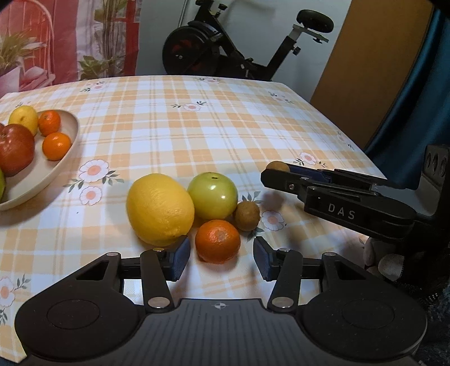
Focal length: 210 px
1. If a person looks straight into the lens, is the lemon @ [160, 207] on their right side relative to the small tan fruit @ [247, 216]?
yes
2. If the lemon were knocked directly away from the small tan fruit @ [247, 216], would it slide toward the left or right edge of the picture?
left
